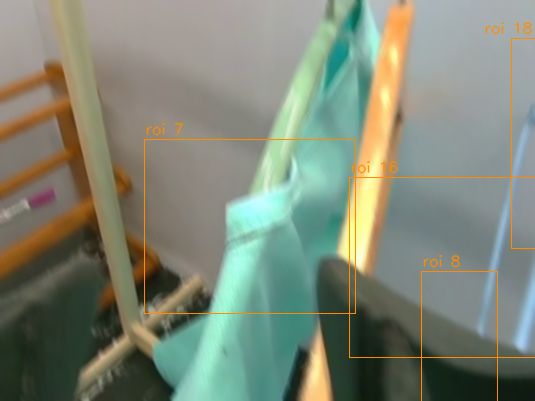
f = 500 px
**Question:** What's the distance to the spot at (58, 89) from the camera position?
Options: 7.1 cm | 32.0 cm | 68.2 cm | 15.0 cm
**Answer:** 68.2 cm

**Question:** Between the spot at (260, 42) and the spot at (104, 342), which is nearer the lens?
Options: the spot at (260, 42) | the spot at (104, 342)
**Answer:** the spot at (260, 42)

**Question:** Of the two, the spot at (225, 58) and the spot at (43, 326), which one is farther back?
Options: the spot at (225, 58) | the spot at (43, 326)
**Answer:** the spot at (225, 58)

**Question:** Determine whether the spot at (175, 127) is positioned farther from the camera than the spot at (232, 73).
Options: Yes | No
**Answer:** Yes

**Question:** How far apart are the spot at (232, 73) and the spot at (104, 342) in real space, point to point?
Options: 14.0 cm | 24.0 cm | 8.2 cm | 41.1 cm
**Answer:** 41.1 cm

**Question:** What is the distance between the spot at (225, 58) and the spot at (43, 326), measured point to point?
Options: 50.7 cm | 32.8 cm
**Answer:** 50.7 cm

